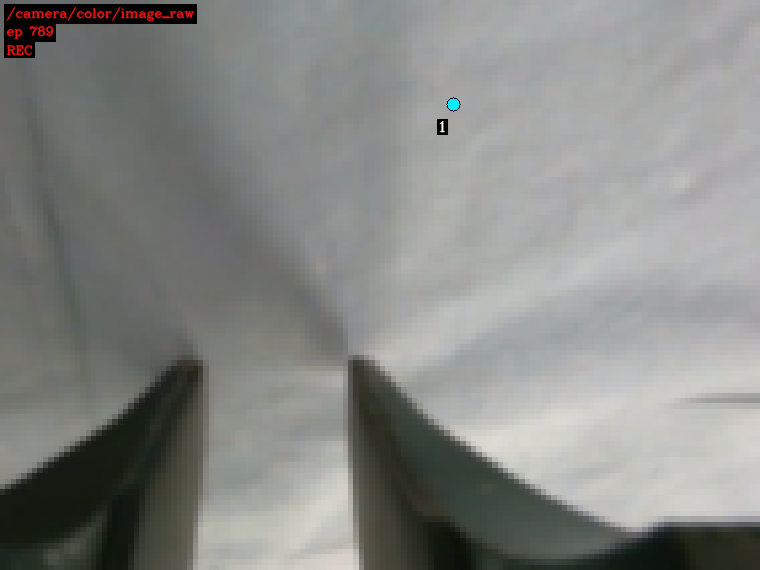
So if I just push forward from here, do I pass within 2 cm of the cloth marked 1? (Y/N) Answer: N.
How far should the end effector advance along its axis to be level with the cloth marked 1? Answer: About 2.5 cm, forward only.
